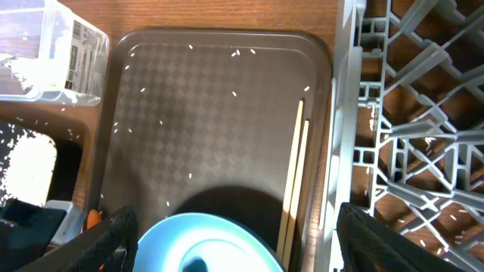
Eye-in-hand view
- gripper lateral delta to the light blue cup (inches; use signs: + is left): 2.2
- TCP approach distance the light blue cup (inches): 5.7
